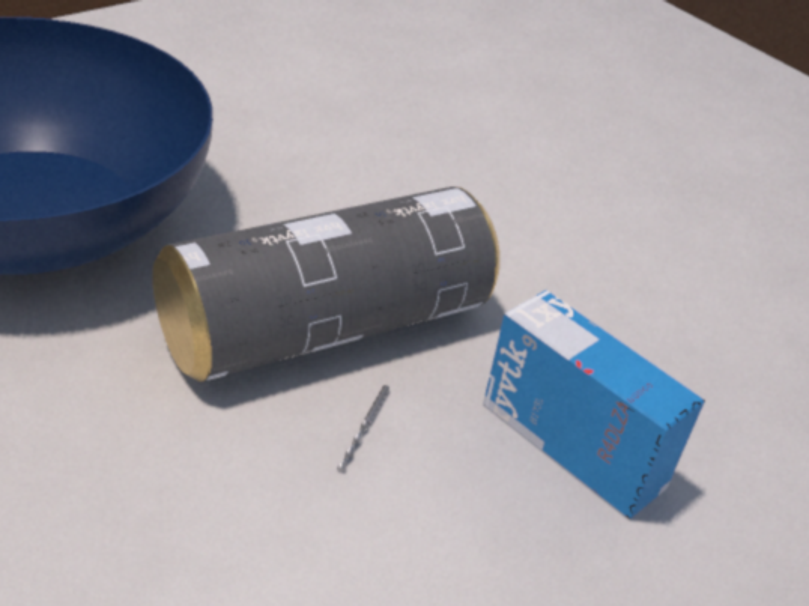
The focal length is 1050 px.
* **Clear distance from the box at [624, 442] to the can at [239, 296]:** 3.2 centimeters
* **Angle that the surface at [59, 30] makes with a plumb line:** 5 deg
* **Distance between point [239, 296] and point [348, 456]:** 7.1 centimeters
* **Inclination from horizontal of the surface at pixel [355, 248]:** 28 deg
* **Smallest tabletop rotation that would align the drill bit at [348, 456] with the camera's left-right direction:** 70 deg
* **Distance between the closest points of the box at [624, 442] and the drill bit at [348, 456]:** 3.8 centimeters
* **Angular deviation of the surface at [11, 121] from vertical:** 48 deg
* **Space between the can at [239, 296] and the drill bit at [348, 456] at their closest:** 2.2 centimeters
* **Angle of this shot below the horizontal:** 39 deg
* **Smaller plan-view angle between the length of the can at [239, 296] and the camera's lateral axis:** 29 deg
